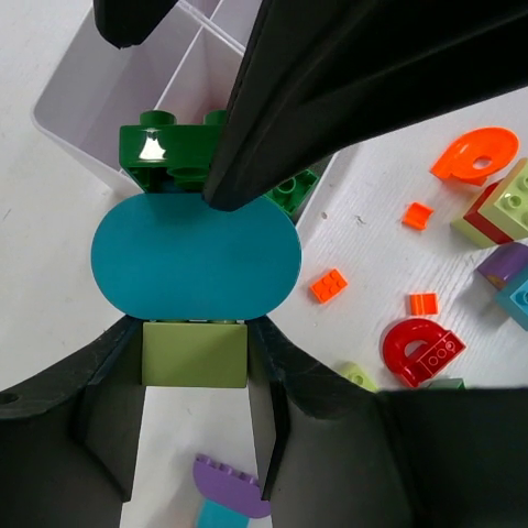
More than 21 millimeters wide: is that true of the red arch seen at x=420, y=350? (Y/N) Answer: Y
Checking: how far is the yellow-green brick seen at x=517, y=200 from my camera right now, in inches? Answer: 10.6
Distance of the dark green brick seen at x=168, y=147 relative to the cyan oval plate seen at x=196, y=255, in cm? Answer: 3.7
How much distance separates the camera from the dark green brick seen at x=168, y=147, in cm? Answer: 9.8
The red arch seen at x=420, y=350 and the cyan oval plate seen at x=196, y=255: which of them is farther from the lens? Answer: red arch
